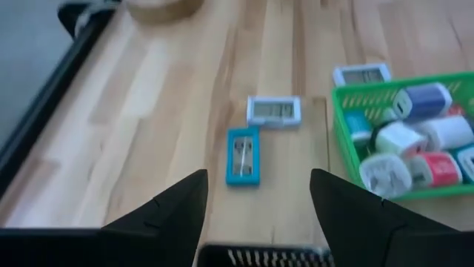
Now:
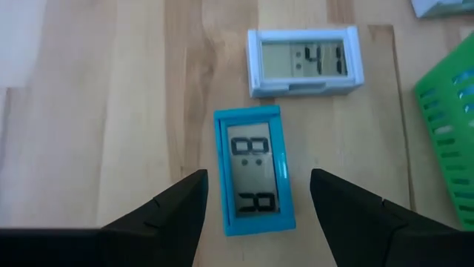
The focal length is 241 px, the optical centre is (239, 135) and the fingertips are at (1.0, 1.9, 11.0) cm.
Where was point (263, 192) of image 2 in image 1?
[246, 165]
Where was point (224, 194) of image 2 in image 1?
[228, 165]
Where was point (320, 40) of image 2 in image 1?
[282, 102]
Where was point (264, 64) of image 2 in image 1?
[253, 111]
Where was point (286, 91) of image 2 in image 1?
[264, 124]
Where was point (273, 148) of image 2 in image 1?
[253, 147]
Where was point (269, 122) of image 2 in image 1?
[253, 135]
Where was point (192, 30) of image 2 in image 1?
[224, 97]
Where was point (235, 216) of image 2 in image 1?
[231, 174]
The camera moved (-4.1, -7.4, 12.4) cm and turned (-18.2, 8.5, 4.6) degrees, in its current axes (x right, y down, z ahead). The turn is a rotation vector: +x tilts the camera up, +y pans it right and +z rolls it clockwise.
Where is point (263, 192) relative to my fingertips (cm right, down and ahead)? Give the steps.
In image 1: (246, 165)
Lens distortion: small
Without the rotation = (246, 165) rotated by (18.2, -8.5, -4.6) degrees = (209, 88)
Parallax in y = 88 - 192 = -104 px
Pixels from centre = 88 - 135 = -47 px
Depth = (focal length · move down - pixels from centre · move ahead) / parallax = (241 · (-7.4) - (-47) · 12.4) / (-104) = (-1783.4 - (-582.8)) / (-104) = -1200.6 / (-104) = 11.5 cm
Right of the camera = (x - centre x) · depth / focal length = (263 - 239) · 11.5 / 241 = 1.1 cm
Down from the camera = (y - centre y) · depth / focal length = (192 - 135) · 11.5 / 241 = 2.7 cm
Offset = (right, down, depth) - fingertips = (1.1, 2.7, 11.5) - (1.0, 1.9, 11.0) = (0.1, 0.8, 0.5) cm
If I closed now, would that point be between the fingertips? yes
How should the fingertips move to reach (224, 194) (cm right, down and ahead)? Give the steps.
In image 1: (228, 165)
Lens distortion: small
Without the rotation = (228, 165) rotated by (18.2, -8.5, -4.6) degrees = (190, 90)
Parallax in y = 90 - 194 = -104 px
Pixels from centre = 90 - 135 = -45 px
Depth = (focal length · move down - pixels from centre · move ahead) / parallax = (241 · (-7.4) - (-45) · 12.4) / (-104) = (-1783.4 - (-558)) / (-104) = -1225.4 / (-104) = 11.8 cm
Right of the camera = (x - centre x) · depth / focal length = (224 - 239) · 11.8 / 241 = -0.7 cm
Down from the camera = (y - centre y) · depth / focal length = (194 - 135) · 11.8 / 241 = 2.9 cm
Offset = (right, down, depth) - fingertips = (-0.7, 2.9, 11.8) - (1.0, 1.9, 11.0) = (-1.7, 1.0, 0.8) cm
If I closed now, would that point be between the fingertips? maybe
